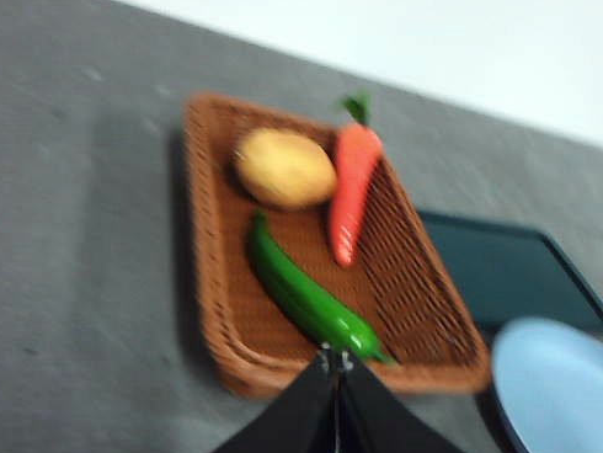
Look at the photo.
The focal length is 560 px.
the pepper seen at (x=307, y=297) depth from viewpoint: 37.8 centimetres
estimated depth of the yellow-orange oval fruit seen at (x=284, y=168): 44.5 centimetres
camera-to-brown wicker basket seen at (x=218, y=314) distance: 30.8 centimetres
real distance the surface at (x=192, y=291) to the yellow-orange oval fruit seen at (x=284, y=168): 12.2 centimetres
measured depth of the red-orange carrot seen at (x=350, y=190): 47.6 centimetres
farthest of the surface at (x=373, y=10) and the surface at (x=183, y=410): The surface at (x=373, y=10)
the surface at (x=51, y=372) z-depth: 31.1 centimetres
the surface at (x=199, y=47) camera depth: 68.7 centimetres
